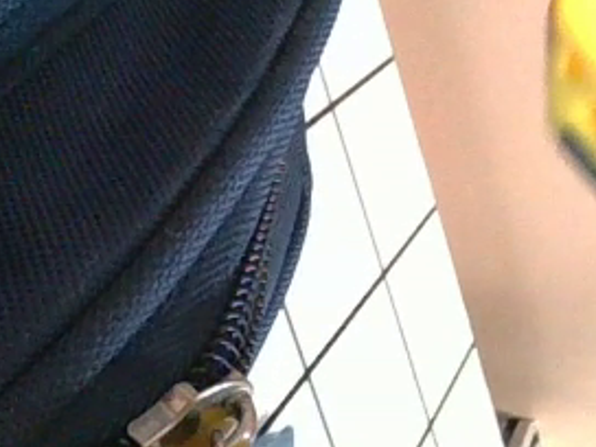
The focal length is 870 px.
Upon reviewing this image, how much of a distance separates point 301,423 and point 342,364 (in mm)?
49

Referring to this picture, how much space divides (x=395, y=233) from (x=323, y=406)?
5.08 inches

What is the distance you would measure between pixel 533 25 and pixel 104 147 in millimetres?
510

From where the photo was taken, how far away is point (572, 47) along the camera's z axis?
0.152 metres

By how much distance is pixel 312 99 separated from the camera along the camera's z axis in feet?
1.463

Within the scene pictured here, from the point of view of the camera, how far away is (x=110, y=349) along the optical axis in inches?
3.19

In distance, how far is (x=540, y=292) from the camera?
2.093 ft

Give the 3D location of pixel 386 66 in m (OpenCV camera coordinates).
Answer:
(0.053, -0.095, 0.531)

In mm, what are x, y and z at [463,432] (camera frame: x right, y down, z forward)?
(103, 132, 571)

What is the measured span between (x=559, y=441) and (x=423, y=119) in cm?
27.1

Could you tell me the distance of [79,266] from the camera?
8.0 centimetres

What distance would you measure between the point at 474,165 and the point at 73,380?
556 mm

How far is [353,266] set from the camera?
468 mm

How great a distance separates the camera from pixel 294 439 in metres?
0.402

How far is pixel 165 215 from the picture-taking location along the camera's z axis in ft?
0.286

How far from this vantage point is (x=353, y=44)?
495 mm

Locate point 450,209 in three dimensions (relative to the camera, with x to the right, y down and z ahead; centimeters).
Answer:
(10.7, -1.1, 63.4)

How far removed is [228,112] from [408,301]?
435mm
